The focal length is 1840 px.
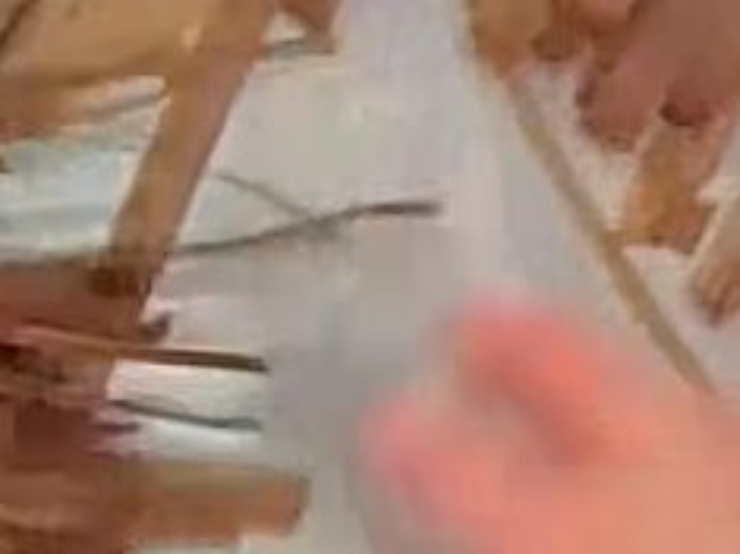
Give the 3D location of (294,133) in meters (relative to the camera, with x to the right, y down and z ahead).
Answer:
(-0.021, -0.040, 0.526)

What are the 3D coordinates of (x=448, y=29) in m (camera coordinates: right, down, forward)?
(0.022, -0.070, 0.527)

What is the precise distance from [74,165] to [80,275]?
31 mm

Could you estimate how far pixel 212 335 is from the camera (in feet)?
1.679

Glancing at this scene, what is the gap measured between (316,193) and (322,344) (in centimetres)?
4.3

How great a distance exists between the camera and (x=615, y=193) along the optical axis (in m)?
0.524

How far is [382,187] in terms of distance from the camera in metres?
0.523

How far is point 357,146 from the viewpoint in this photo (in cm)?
52.8

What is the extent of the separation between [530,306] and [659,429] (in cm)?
5.2

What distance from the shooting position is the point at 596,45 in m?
0.518

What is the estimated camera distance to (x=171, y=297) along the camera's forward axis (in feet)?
1.682

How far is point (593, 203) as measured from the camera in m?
0.525

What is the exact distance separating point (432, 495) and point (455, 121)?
107 millimetres

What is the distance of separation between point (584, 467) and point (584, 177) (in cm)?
8.3

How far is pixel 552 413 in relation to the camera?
52.8 cm

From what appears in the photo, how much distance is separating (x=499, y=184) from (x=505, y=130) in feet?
0.050

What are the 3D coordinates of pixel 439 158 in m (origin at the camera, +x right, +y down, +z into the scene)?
(0.020, -0.033, 0.526)

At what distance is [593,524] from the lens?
0.529 m
